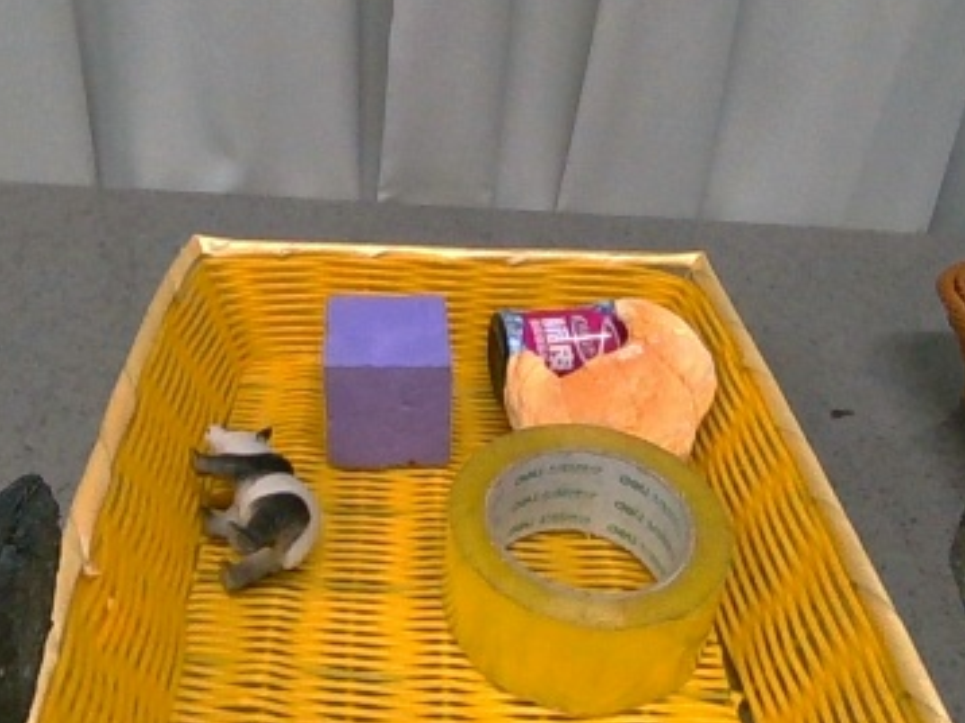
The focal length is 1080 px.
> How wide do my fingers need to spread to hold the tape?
Looks like 10.0 cm.
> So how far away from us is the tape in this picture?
The camera is 37.9 cm from the tape.
